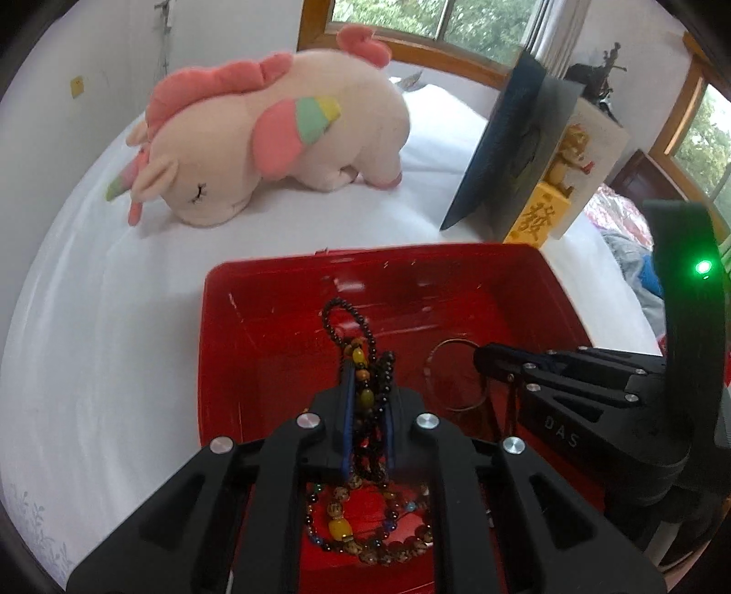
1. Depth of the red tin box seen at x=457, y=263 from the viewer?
~20.6cm
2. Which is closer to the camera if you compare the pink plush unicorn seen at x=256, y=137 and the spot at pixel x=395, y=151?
The pink plush unicorn seen at x=256, y=137
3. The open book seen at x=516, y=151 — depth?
~24.7cm
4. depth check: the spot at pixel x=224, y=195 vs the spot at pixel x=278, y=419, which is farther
The spot at pixel x=224, y=195
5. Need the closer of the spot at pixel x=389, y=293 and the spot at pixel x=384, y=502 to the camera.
The spot at pixel x=384, y=502
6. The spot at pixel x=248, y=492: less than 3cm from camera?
Nope
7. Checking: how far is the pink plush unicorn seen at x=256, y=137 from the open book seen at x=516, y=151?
~26.3cm
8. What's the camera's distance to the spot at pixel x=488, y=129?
~19.4cm
